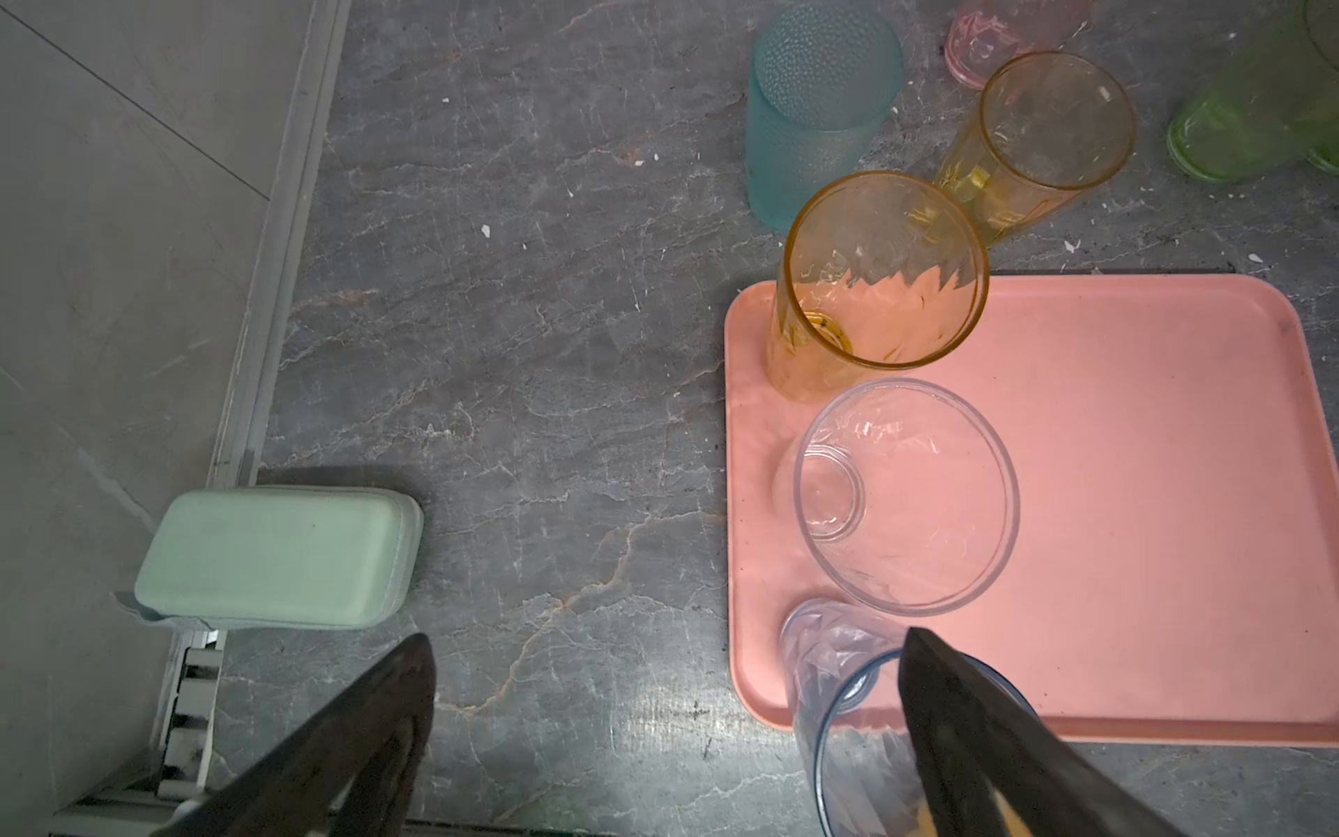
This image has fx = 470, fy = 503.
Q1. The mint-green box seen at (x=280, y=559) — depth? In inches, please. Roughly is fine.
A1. 11 inches

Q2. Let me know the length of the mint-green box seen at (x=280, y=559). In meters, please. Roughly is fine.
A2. 0.17 meters

